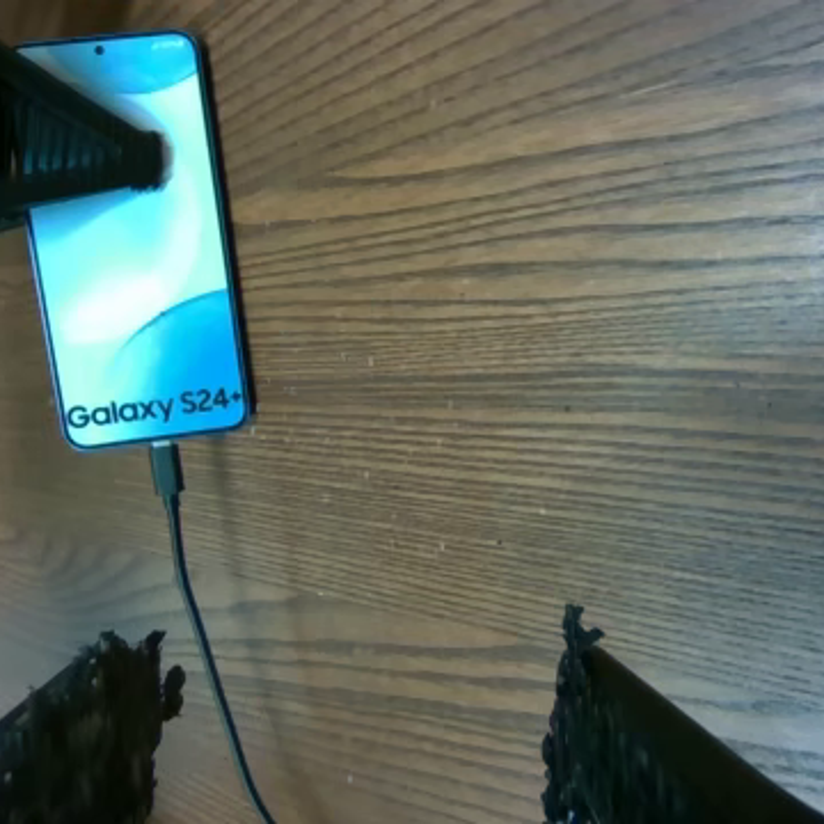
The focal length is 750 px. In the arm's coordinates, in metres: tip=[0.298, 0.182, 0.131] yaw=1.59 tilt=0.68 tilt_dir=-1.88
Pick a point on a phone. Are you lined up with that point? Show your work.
Phone: pixel (129, 248)
Going straight down, the gripper lands at: (681, 446)
Offset right in the picture ≈ -0.207 m
Offset up in the picture ≈ 0.051 m
Picture right, in the arm's axes = (cos(yaw), sin(yaw)) = (cos(1.59), sin(1.59)) = (-0.019, 1.000)
Picture up, in the arm's axes = (-sin(yaw), cos(yaw)) = (-1.000, -0.019)
Move = offset right · picture right + offset up · picture up = -0.207 · (-0.019, 1.000) + 0.051 · (-1.000, -0.019) = (-0.047, -0.208) m
Target = tip + move = (0.298, 0.182) + (-0.047, -0.208) = (0.251, -0.026) m
Length of the move = √((-0.047)² + (-0.208)²) = 0.213 m
Lined up (within 0.02 m)? 0.213 ≥ 0.02, so no
